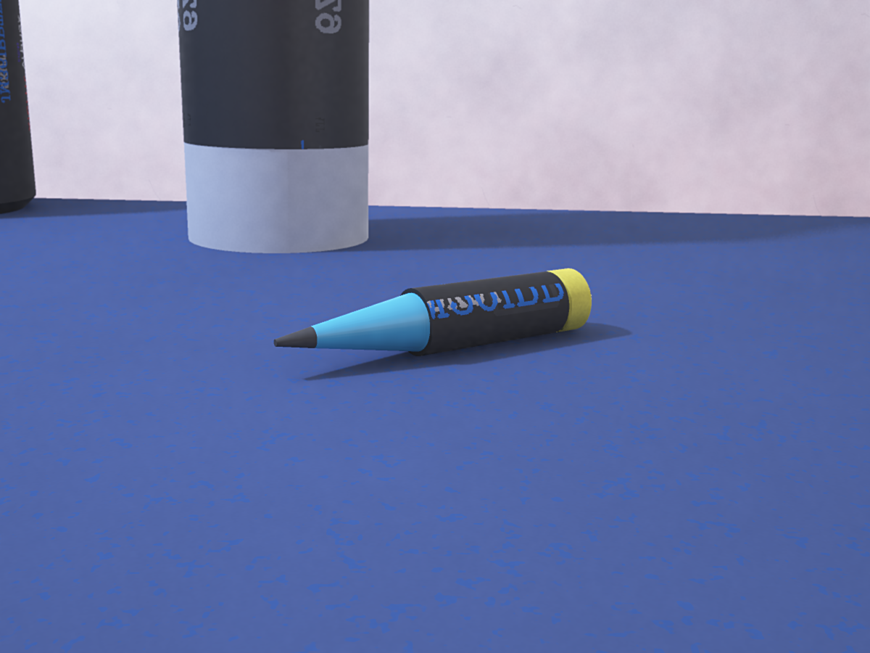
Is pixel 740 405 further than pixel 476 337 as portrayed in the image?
No

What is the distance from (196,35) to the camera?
13.62 inches

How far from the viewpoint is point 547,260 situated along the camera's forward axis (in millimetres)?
356

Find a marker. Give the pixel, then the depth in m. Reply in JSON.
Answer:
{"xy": [457, 315], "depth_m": 0.226}

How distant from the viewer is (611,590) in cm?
12.6

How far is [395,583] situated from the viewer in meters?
0.127

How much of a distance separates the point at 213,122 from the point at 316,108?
0.130 ft

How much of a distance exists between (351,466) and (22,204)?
35.0 cm

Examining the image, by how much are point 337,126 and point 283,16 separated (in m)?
0.045

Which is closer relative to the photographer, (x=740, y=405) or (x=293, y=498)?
(x=293, y=498)

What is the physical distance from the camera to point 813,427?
0.618 ft

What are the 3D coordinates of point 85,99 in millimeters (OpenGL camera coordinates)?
(-252, 164, -662)

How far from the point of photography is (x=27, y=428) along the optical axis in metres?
0.178

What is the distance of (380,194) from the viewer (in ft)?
2.229

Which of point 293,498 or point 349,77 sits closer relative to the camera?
point 293,498

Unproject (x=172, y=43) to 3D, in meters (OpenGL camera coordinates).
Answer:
(-0.186, 0.201, -0.652)

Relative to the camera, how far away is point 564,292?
0.245 metres
